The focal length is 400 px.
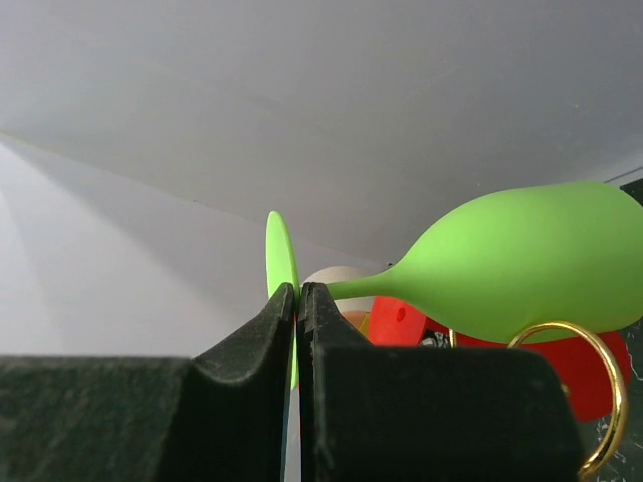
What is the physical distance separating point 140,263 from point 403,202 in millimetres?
570

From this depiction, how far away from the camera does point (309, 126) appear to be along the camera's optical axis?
614 mm

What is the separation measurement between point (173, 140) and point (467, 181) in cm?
52.6

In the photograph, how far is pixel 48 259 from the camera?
2.585 ft

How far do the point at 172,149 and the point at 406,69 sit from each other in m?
0.477

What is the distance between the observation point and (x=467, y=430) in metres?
0.030

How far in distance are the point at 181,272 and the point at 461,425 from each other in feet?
2.984

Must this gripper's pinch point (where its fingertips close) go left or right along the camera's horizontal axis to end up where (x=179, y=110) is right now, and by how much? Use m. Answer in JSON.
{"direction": "left", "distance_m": 0.227}

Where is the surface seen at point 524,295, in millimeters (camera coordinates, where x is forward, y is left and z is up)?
(168, -87, -22)

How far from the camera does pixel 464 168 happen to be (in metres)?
0.621

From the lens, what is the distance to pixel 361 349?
3.5cm

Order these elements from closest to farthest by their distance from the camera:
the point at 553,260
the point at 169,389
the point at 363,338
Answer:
1. the point at 169,389
2. the point at 363,338
3. the point at 553,260

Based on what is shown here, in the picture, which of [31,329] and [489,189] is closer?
[489,189]

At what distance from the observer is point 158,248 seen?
0.872m

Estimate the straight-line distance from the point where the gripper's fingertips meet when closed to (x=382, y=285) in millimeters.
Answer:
46

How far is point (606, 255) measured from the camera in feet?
0.547

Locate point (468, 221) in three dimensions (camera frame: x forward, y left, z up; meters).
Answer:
(0.183, -0.068, 0.011)

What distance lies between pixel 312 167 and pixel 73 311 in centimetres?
55.6

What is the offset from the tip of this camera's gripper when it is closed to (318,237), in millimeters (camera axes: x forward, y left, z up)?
(839, 0, 35)

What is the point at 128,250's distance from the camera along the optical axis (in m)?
0.848

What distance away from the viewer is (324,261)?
1018mm

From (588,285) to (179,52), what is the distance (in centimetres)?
55.4

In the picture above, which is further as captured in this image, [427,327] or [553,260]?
[427,327]

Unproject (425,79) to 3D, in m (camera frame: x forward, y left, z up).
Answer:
(0.485, -0.127, 0.203)

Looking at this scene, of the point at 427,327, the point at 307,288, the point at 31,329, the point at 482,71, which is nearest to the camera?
the point at 307,288

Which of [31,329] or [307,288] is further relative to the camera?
[31,329]

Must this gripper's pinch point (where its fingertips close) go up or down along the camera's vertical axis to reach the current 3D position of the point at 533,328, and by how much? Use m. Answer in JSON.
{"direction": "down", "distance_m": 0.020}
